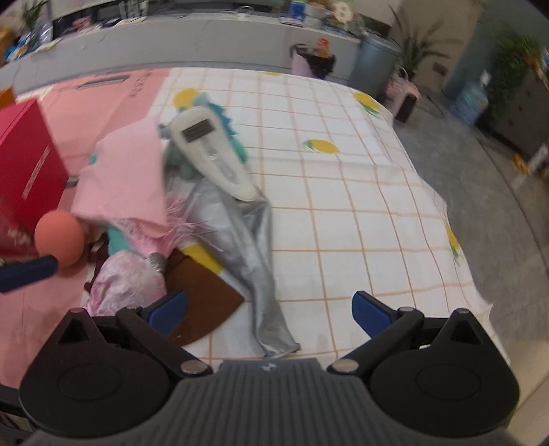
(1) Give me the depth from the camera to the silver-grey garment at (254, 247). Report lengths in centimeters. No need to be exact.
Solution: 21 cm.
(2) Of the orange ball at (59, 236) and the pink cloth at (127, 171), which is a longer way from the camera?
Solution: The pink cloth.
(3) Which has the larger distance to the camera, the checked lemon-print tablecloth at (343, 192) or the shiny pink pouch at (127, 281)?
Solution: The checked lemon-print tablecloth.
